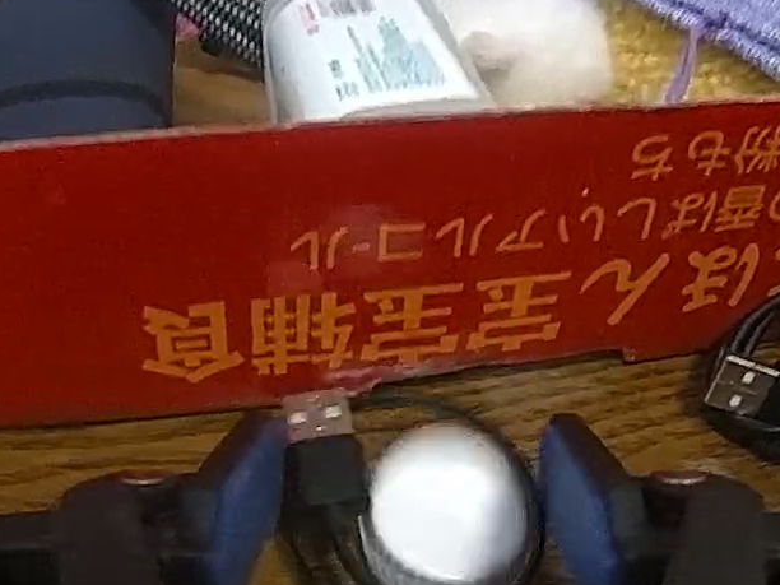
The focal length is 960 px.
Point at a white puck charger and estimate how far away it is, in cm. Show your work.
Location: (453, 530)
Edges: (370, 480), (526, 558)
Size in pixels = √((526 − 370)² + (558 − 480)²) = 174 px
True size ≈ 3.0 cm
Depth = focal length × true size / size in pixels = 960 × 3.0 / 174 = 16.6 cm
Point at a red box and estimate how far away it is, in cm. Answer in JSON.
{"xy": [195, 267], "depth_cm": 17.0}
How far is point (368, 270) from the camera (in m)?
0.179
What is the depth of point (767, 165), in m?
0.185
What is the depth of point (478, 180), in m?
0.171
